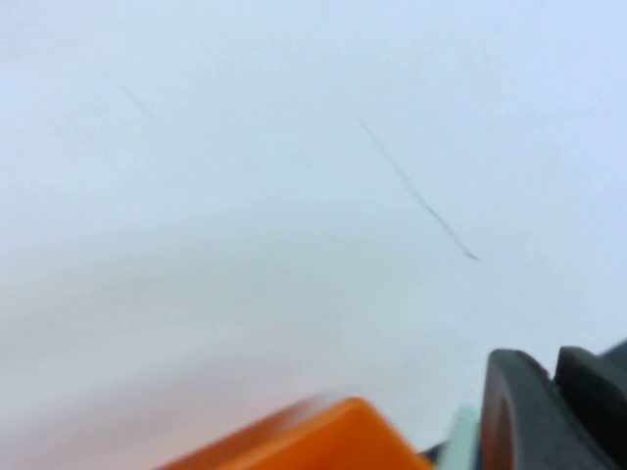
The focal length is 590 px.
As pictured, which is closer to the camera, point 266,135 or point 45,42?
point 45,42

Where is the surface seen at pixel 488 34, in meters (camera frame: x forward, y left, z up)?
(0.347, -0.104, 0.122)

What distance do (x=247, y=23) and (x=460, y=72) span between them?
0.451 ft

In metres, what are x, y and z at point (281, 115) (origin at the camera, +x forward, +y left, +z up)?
(0.295, 0.014, 0.064)

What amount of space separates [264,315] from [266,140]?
97 mm

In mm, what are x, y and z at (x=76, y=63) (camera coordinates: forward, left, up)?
(241, 94, 73)

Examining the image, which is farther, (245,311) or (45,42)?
(245,311)

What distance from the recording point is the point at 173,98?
26.5 centimetres

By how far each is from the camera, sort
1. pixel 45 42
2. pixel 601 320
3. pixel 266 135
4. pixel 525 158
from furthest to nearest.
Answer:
pixel 601 320 → pixel 525 158 → pixel 266 135 → pixel 45 42

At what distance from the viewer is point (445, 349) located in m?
0.417

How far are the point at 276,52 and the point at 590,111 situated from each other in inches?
9.75

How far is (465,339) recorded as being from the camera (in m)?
0.425

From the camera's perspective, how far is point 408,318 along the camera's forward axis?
1.273 feet

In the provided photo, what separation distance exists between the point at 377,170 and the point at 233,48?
0.109 m

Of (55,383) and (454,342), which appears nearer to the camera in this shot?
(55,383)

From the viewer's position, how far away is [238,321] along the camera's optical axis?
320mm

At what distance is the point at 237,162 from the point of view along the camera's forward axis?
0.290m

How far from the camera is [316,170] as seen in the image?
1.034ft

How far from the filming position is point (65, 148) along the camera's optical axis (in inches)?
9.80

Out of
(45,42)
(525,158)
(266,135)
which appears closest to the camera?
(45,42)

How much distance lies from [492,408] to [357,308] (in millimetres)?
254

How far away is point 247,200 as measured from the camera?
0.982 feet

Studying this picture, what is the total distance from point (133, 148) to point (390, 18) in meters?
0.149
